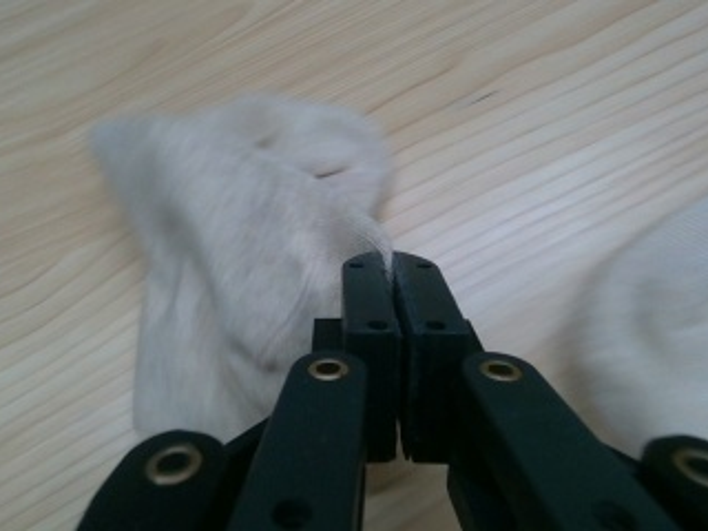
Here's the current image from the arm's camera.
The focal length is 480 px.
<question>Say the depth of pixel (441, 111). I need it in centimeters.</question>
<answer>16.9 centimeters</answer>
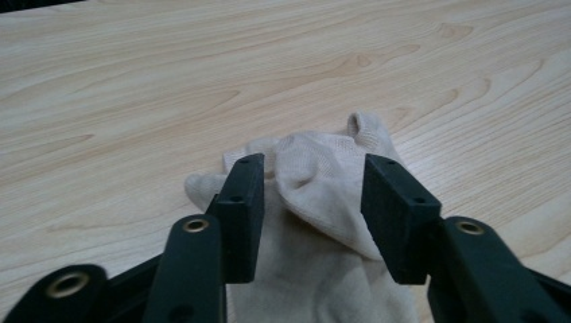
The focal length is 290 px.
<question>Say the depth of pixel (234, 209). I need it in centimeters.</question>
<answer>7.4 centimeters</answer>
